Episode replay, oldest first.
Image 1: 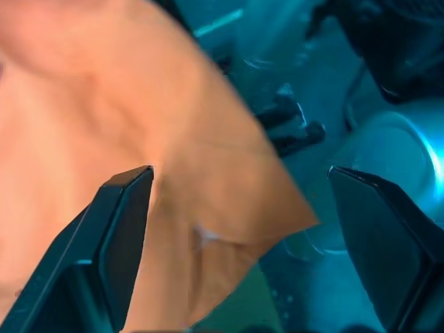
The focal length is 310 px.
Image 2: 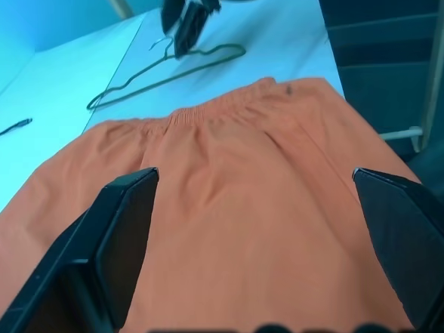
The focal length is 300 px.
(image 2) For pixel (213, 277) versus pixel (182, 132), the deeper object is pixel (182, 132).
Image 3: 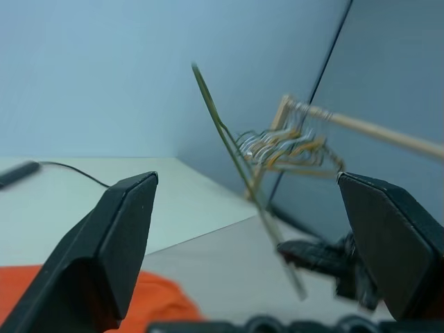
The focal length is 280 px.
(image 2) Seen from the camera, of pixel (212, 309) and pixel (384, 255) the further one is pixel (212, 309).
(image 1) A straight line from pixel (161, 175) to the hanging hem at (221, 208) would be 28 millimeters long.
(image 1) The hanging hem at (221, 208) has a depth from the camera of 126 millimeters.
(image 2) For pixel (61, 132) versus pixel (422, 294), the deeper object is pixel (61, 132).
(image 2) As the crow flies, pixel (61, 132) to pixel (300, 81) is 399 millimeters.
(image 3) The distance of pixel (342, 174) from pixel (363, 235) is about 27 millimeters.
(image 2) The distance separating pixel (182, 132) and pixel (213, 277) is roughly 170 millimeters.
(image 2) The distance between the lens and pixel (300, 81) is 300 millimeters.
